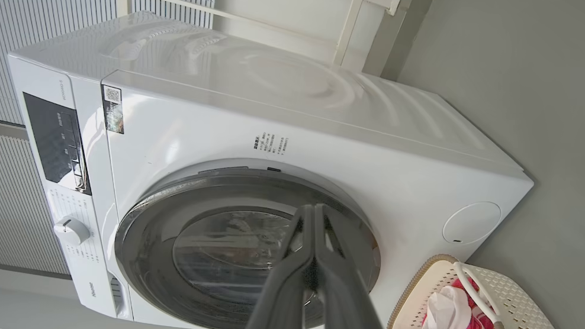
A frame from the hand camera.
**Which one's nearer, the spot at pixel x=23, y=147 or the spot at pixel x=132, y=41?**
The spot at pixel x=132, y=41.

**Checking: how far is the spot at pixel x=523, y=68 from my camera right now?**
About 55.0 cm.

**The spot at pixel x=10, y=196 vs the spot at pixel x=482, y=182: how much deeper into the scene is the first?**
About 109.9 cm.

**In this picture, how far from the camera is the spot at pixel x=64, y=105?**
About 41.3 cm.

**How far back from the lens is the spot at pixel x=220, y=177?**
About 41.2 cm.

